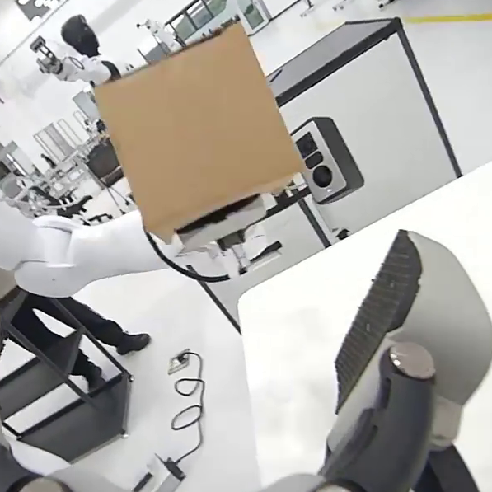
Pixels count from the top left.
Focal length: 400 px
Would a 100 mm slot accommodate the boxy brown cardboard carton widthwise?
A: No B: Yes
B
